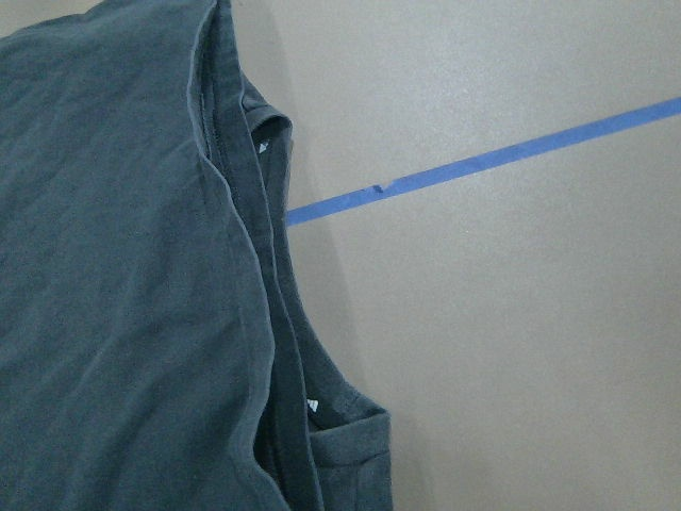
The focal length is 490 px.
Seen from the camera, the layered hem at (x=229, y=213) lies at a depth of 27.2 cm.
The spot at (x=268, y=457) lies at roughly 21.7 cm from the camera.
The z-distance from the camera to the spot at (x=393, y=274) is 25.1 cm.
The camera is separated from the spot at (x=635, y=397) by 21.0 cm.
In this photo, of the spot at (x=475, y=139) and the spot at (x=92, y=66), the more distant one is the spot at (x=92, y=66).
